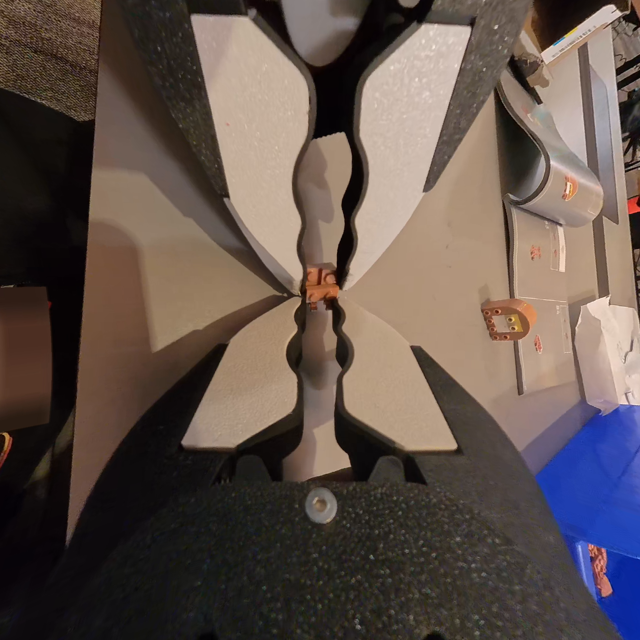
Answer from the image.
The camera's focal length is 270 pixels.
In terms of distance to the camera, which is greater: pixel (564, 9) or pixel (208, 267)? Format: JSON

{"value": "pixel (564, 9)"}

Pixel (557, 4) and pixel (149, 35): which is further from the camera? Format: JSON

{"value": "pixel (557, 4)"}

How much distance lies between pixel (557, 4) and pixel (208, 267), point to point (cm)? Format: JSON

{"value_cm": 51.4}

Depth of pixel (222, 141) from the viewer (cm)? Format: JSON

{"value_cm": 7.6}

